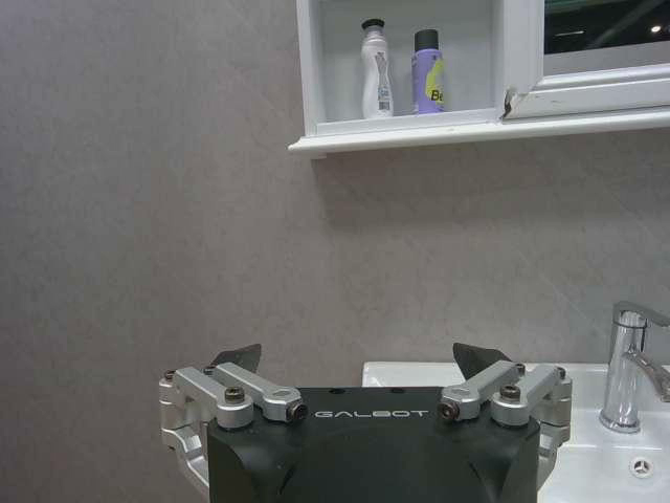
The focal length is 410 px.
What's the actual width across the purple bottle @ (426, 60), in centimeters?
~4.3 cm
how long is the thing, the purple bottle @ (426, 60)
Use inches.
~4.6 in
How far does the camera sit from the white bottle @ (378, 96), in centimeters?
~59.5 cm
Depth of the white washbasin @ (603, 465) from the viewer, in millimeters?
~567 mm
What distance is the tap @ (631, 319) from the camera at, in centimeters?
~56.1 cm
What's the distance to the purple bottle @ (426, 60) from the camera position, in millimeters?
~575 mm
